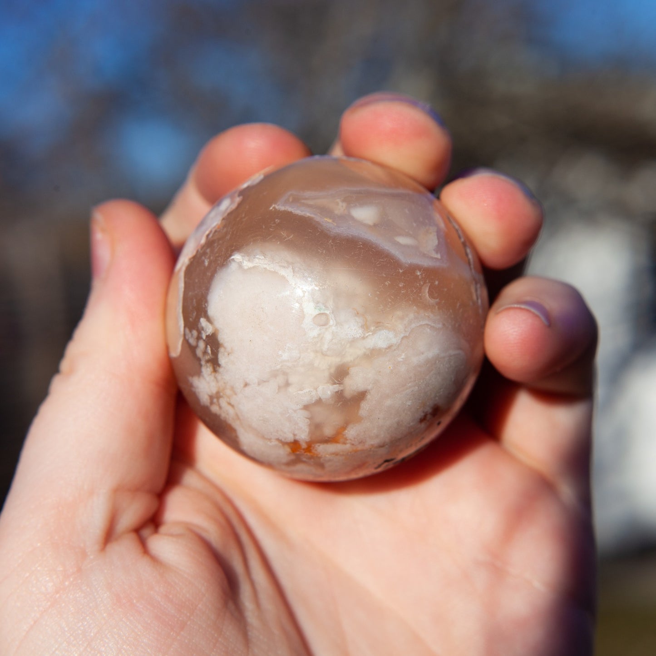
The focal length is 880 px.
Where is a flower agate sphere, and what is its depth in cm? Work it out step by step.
Position in the image: (327, 320)
Opposite edges: (245, 454), (411, 181)
Size in the image = √((411 - 245)² + (454 - 181)²) = 320 px
True size ≈ 5.2 cm
Distance = focal length · true size / size in the image = 880 · 5.2 / 320 = 14.3 cm
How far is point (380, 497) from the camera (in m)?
0.173
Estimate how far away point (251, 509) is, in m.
0.169
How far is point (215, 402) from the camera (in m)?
0.148
